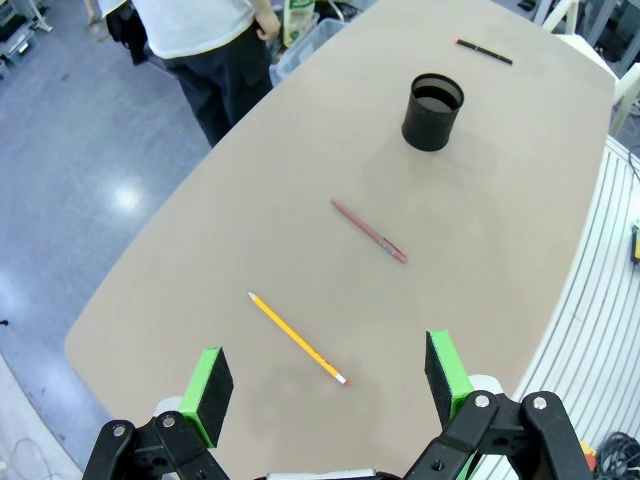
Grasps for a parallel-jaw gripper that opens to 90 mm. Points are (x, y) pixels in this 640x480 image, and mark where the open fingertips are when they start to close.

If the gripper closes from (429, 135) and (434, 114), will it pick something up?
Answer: Yes

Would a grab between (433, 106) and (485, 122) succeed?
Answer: No

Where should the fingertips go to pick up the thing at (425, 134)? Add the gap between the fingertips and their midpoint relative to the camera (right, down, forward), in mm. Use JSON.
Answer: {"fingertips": [[402, 114], [459, 127]], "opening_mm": 87, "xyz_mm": [161, -193, 502]}

